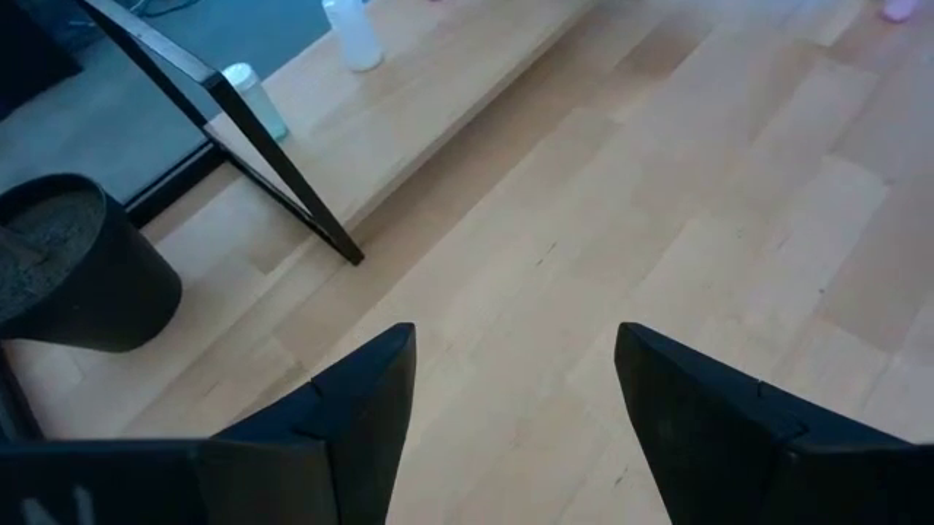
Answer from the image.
Q1. To bring the black pot near (105, 308) over to the small bottle near (241, 75), does the robot need to move it down or up in the image?
A1. Up

Q2. In the frame, is the black pot near (105, 308) right or left of the jaws?
A2. Left

Q3. In the picture, does the small bottle near (241, 75) sit to the left or to the right of the jaws of the gripper?
A3. Left

